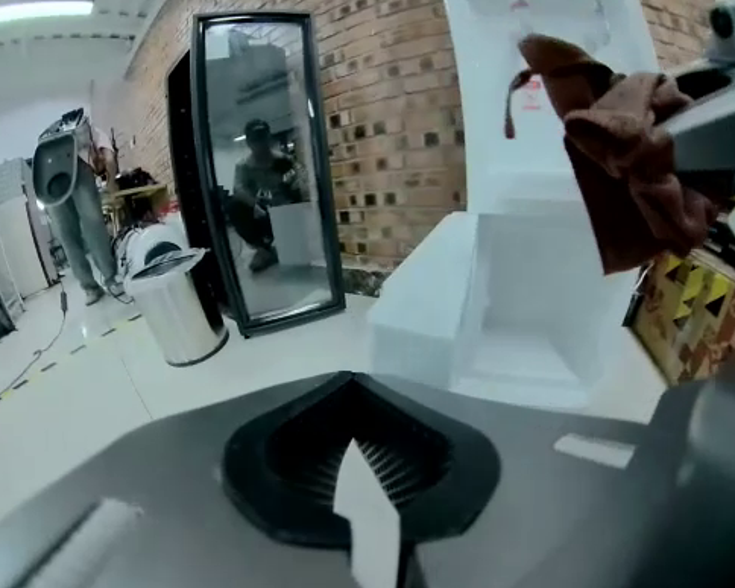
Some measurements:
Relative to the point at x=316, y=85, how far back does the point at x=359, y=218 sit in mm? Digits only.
334
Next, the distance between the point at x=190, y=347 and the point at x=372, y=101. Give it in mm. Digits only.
995
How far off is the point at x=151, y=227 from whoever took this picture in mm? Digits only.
743
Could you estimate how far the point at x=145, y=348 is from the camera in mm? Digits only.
662
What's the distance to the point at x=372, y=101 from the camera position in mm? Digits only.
594
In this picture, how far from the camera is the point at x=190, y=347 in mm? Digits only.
604
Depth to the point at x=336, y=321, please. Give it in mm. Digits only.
805
